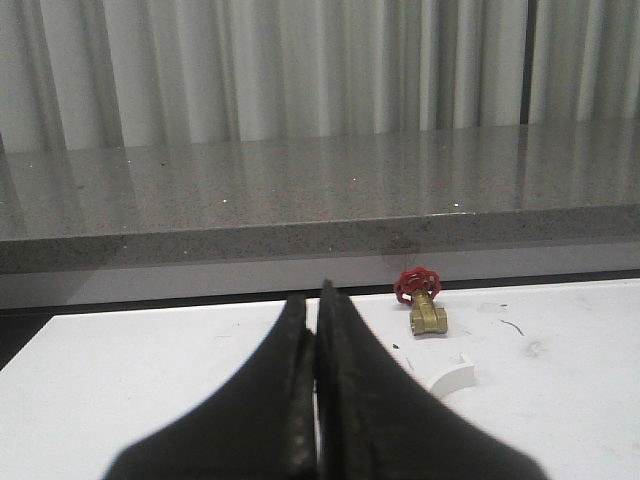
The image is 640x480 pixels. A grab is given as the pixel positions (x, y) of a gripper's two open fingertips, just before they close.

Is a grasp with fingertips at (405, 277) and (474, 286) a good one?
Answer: No

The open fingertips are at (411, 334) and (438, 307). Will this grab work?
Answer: No

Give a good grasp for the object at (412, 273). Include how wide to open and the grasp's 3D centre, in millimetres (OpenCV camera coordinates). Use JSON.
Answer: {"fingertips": [[400, 313], [456, 323]], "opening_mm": 59, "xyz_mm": [112, 105, 516]}

